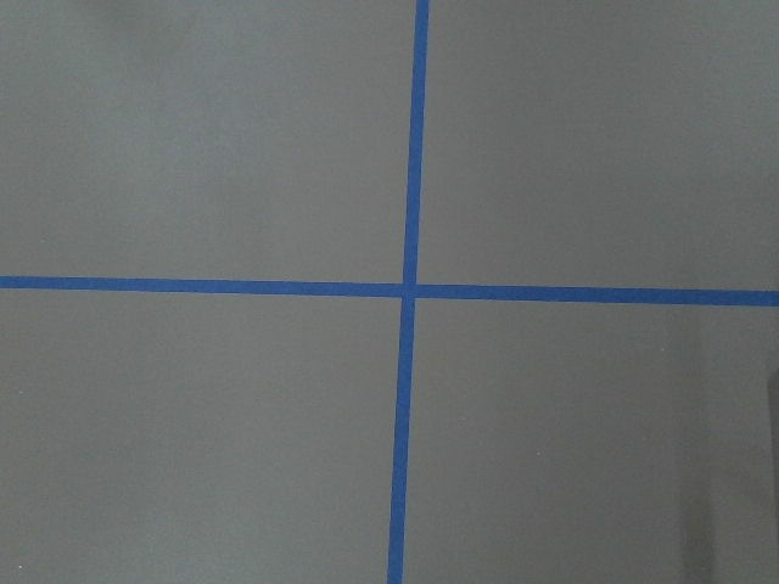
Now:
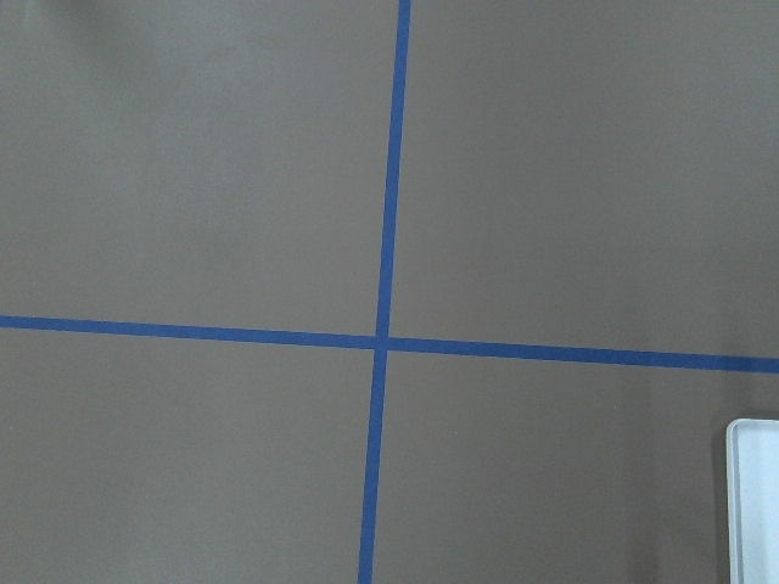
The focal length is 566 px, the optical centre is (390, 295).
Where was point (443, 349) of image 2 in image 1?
[475, 295]
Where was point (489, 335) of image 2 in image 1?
[525, 278]
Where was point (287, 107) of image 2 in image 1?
[303, 48]
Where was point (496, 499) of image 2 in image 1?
[536, 450]
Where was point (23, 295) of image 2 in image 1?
[30, 253]
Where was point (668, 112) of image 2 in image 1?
[711, 37]
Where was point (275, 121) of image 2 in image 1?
[290, 63]
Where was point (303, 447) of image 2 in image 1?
[329, 402]
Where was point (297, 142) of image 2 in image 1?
[314, 85]
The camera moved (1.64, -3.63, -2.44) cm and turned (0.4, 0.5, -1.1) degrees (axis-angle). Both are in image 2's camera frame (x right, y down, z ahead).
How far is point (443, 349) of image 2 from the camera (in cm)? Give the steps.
Same point in image 1: (475, 295)
Lens distortion: small
Without the rotation = (475, 295) rotated by (-0.4, -0.5, 1.1) degrees = (470, 301)
Disparity in y = 301 − 349 = -48 px
Pixels from centre = 301 − 295 = 6 px
Depth = (focal length × move down − pixels from centre × move ahead) / disparity = (566 × (-3.63) − 6 × (-2.44)) / (-48) = (-2054.58 − (-14.64)) / (-48) = -2039.94 / (-48) = 42.5 cm
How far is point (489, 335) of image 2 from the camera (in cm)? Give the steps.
Same point in image 1: (525, 278)
Lens distortion: small
Without the rotation = (525, 278) rotated by (-0.4, -0.5, 1.1) degrees = (520, 285)
Disparity in y = 285 − 335 = -50 px
Pixels from centre = 285 − 295 = -10 px
Depth = (focal length × move down − pixels from centre × move ahead) / disparity = (566 × (-3.63) − (-10) × (-2.44)) / (-50) = (-2054.58 − 24.4) / (-50) = -2078.98 / (-50) = 41.6 cm
